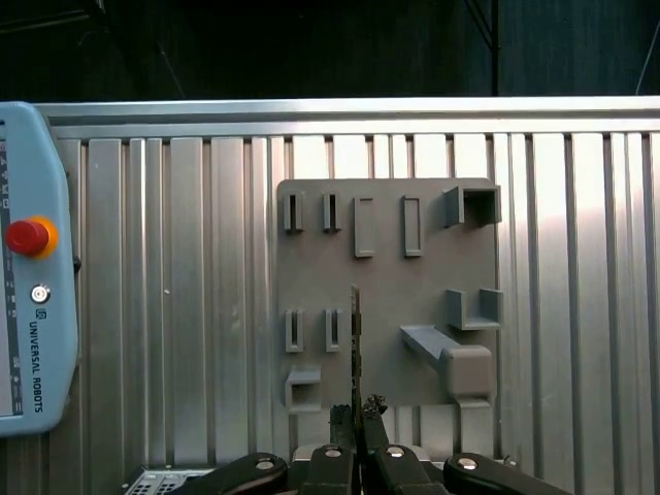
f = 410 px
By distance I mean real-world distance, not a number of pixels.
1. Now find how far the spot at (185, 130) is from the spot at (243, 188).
8.0 cm
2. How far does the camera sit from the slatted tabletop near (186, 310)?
39.0 cm
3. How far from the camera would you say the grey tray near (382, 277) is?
38.9 cm
